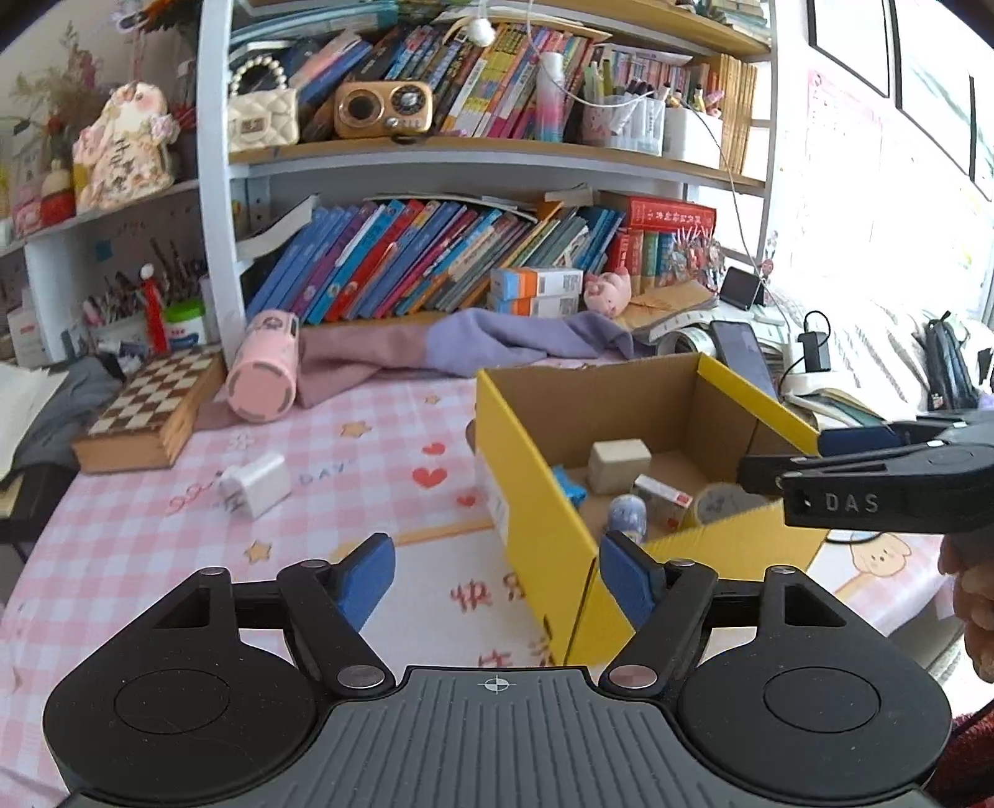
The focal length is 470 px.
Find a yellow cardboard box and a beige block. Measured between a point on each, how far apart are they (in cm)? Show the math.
Yellow cardboard box: at (546, 529), depth ~ 26.6 cm
Beige block: at (619, 462), depth ~ 41.1 cm
Gap across the image ~ 8.6 cm
Depth gap = 41.1 - 26.6 = 14.5 cm
Distance = sqrt(gap across the image**2 + depth gap**2) = sqrt(8.6**2 + 14.5**2) = 16.9 cm
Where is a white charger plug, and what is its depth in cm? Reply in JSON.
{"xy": [258, 485], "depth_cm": 36.9}
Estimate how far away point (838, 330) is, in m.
1.02
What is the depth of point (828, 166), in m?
1.00
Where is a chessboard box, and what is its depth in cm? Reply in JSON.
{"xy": [156, 409], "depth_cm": 44.4}
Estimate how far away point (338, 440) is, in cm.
49.7
